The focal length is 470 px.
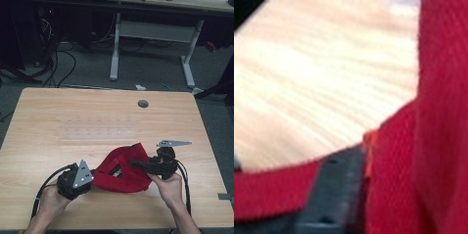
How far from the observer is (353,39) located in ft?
1.262

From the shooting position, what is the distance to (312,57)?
0.404 metres

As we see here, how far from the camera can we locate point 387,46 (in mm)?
352

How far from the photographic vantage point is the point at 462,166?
69 mm

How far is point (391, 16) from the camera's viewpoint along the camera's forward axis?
1.232 ft

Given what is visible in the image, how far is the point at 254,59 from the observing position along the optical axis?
46.1 centimetres
